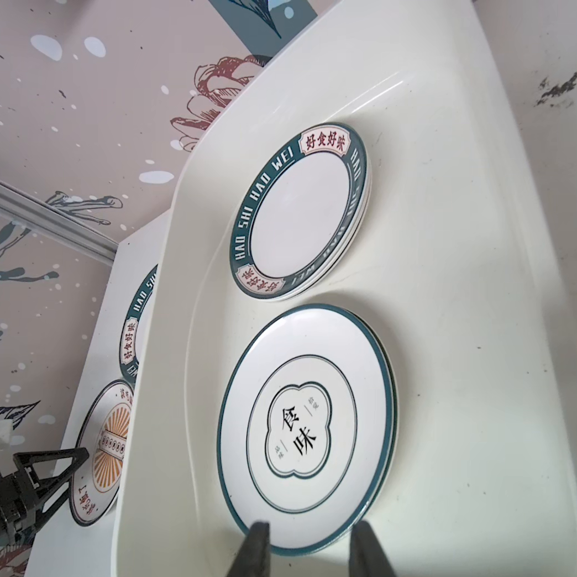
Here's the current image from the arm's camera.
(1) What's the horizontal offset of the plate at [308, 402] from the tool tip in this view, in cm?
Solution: right: 0.3
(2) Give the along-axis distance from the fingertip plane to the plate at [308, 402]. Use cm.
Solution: 18.5
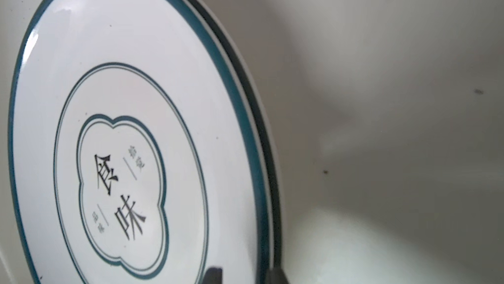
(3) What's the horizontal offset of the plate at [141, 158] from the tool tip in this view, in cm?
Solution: left: 4.3
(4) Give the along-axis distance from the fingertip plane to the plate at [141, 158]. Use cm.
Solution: 5.7
